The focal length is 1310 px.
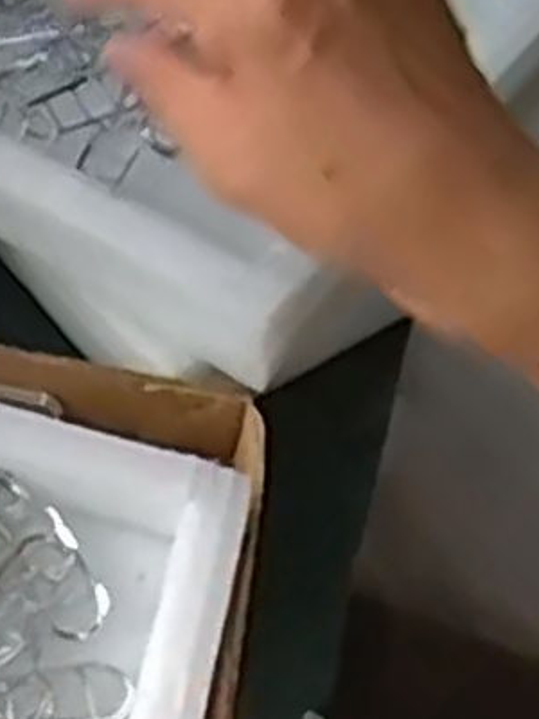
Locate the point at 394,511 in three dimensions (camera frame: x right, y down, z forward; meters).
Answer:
(0.084, 0.103, 0.900)

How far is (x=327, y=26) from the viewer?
34.1 cm

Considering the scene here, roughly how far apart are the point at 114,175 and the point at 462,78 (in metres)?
0.183

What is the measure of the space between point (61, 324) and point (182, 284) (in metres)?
0.090

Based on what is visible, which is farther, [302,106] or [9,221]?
[9,221]

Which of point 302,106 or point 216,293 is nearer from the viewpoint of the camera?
point 302,106

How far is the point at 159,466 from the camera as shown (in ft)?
1.465

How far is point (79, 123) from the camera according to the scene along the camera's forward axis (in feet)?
1.735

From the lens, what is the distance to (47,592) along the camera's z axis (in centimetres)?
42.4

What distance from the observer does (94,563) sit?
0.438 metres

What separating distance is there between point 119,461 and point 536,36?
0.305 meters

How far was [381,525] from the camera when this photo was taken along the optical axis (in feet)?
2.958

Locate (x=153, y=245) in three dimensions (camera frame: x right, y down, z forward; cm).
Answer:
(-4.3, -4.2, 48.2)

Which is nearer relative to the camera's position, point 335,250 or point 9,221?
point 335,250

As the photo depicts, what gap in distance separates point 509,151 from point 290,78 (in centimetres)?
6.4

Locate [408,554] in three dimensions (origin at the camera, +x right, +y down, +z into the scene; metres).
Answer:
(0.094, 0.133, 0.904)

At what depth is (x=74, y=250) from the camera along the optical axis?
495 millimetres

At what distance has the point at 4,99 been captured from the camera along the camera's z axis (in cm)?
52.6

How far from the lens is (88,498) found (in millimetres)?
446

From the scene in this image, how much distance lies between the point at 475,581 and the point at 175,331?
47.1cm

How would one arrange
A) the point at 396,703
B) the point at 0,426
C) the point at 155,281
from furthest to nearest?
1. the point at 396,703
2. the point at 155,281
3. the point at 0,426

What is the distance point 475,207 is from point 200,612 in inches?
6.03

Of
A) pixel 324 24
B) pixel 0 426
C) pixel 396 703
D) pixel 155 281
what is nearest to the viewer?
pixel 324 24
